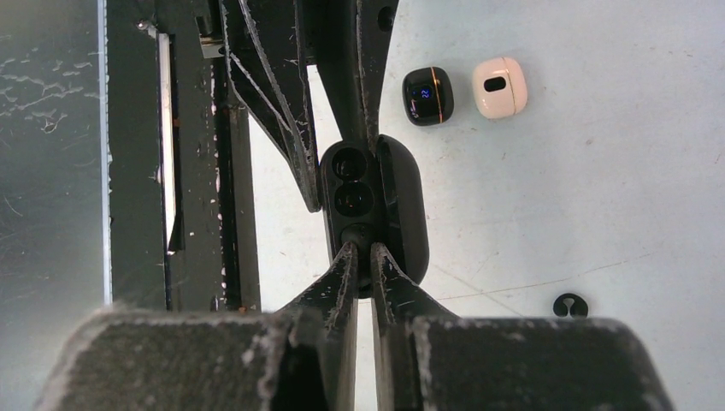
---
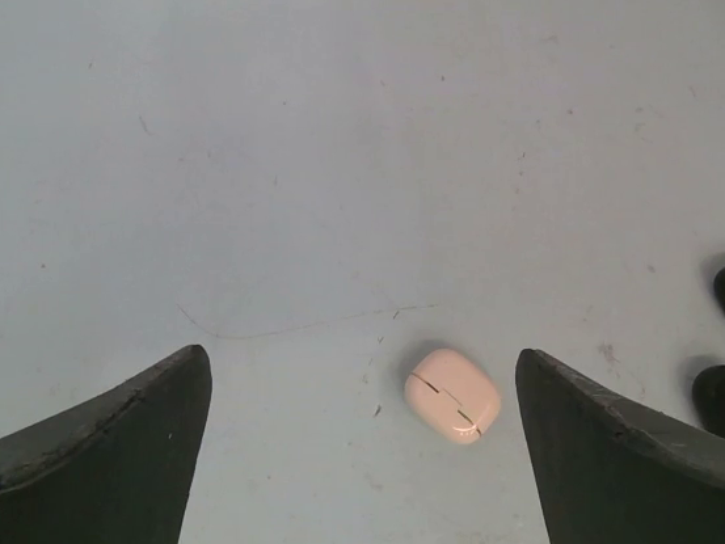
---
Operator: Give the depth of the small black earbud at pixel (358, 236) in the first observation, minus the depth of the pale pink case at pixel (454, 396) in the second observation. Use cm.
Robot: -17.2 cm
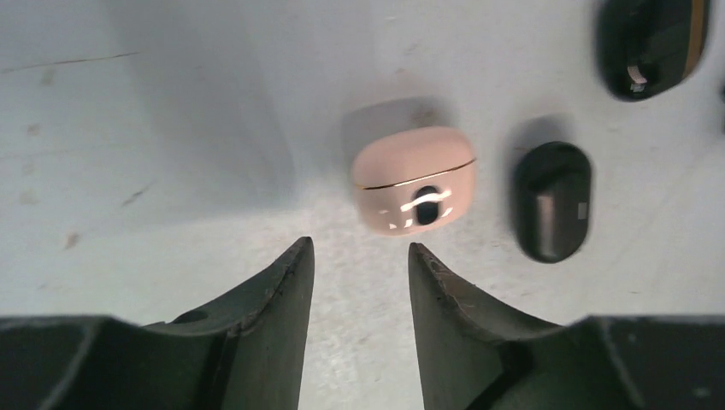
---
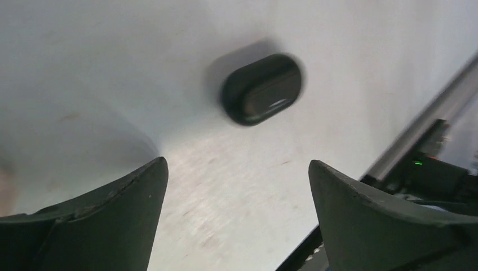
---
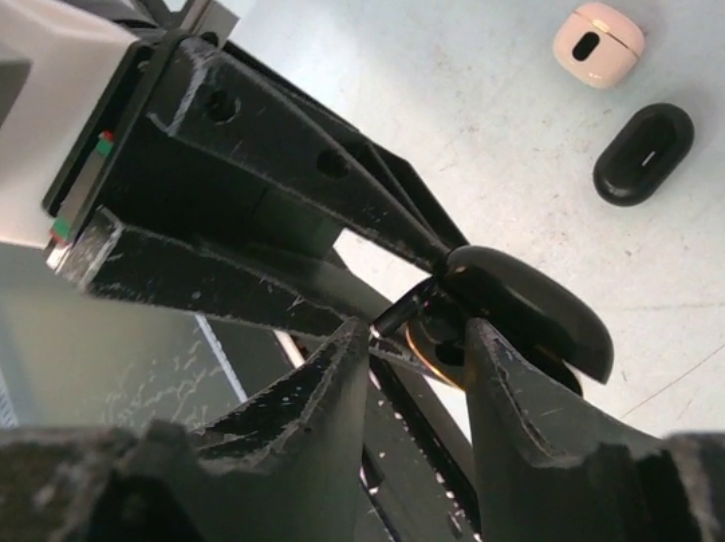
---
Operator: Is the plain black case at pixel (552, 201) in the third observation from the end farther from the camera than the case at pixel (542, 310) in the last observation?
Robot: yes
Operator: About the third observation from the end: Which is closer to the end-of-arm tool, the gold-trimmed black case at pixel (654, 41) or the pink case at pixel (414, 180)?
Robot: the pink case
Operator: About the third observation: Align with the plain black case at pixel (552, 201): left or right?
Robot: right
